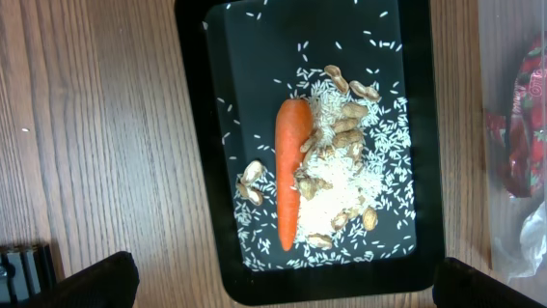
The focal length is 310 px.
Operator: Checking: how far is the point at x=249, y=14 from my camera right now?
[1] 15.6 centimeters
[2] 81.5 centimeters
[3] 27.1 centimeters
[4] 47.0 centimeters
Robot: 3
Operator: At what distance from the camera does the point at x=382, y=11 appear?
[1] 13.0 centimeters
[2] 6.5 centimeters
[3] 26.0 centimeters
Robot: 3
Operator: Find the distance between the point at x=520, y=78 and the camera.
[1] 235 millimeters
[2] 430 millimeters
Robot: 1
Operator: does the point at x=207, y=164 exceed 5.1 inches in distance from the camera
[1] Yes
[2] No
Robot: 1
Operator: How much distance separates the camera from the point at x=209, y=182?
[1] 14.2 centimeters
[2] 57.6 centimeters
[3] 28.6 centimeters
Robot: 3
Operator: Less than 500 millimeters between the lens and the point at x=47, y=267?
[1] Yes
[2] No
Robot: 1
